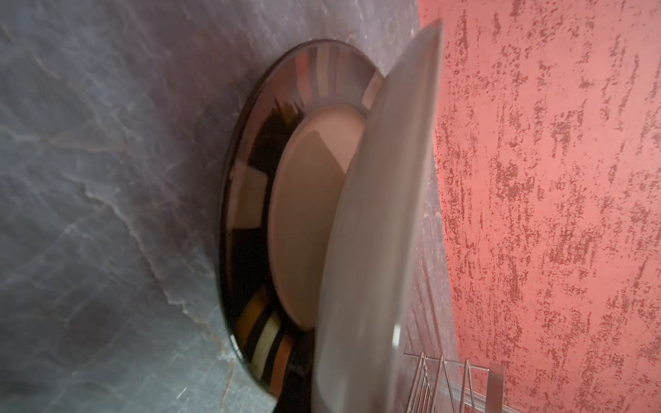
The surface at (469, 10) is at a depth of 32.5 centimeters.
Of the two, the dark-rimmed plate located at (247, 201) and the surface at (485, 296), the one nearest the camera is the dark-rimmed plate located at (247, 201).
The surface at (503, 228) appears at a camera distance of 45.5 centimeters.
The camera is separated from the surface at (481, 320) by 60.9 centimeters.
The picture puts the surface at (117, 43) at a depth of 8.6 centimeters.
